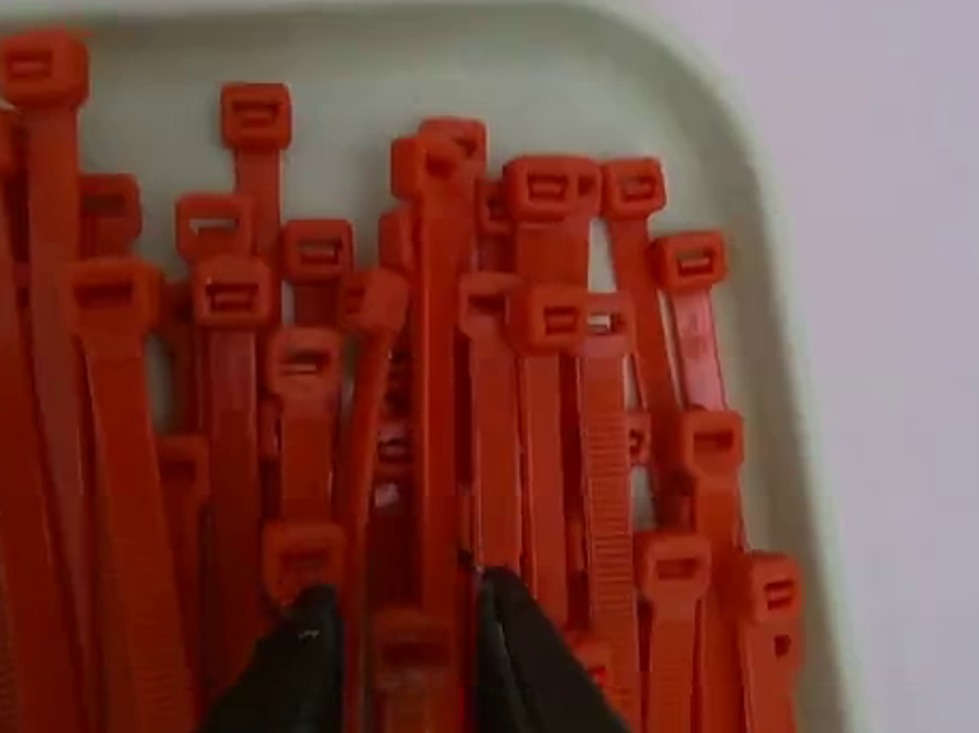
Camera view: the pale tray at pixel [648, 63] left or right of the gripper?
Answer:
Right, judging by the image.
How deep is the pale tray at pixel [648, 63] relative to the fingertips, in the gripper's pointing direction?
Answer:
It's 55 millimetres.
